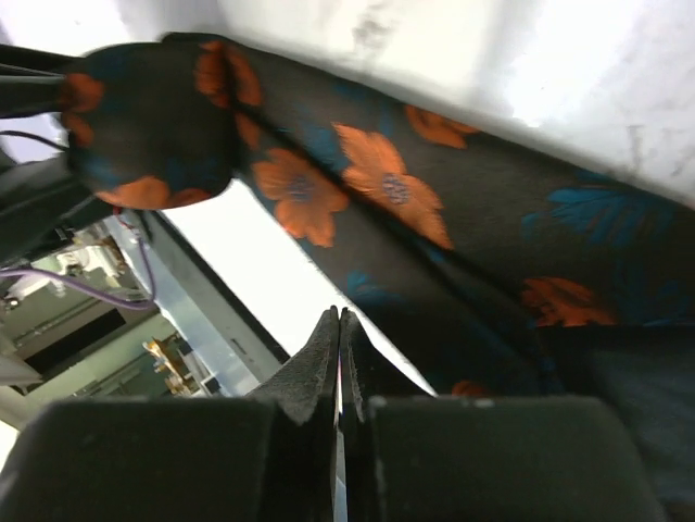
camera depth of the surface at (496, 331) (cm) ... 11
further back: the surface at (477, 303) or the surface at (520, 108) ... surface at (477, 303)
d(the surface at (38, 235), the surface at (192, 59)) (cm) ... 9
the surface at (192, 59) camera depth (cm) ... 14
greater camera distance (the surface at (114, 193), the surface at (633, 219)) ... surface at (114, 193)
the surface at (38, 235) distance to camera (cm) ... 16
